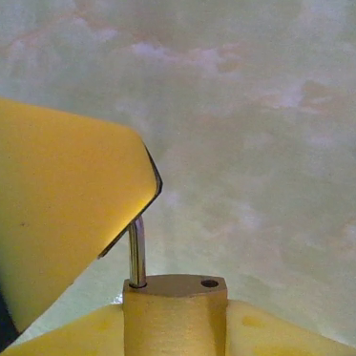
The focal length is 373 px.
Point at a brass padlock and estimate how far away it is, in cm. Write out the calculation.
Pixel: (173, 316)
Opposite edges: (123, 311), (225, 311)
Apparent span = 225 - 123 = 102 px
Real span ~ 2.3 cm
Depth = focal length * real span / apparent span = 373 * 2.3 / 102 = 8.4 cm
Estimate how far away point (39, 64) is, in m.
0.158
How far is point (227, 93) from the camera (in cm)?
12.2
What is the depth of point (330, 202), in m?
0.109
